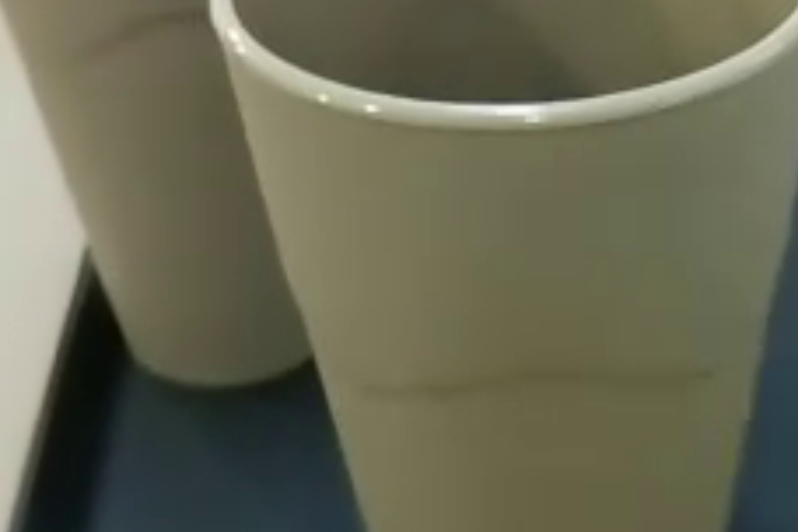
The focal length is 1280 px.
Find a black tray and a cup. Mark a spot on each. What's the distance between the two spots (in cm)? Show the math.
Black tray: pixel (176, 509), depth: about 30.2 cm
Cup: pixel (526, 64), depth: about 22.6 cm
Offset in the image plane: about 12.8 cm
Depth offset = 30.2 - 22.6 = 7.6 cm
Total distance = sqrt(offset in the image plane^2 + depth offset^2) = sqrt(12.8^2 + 7.6^2) = 14.9 cm
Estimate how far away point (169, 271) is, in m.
0.305
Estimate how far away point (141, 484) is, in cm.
31.0
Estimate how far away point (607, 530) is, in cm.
19.5
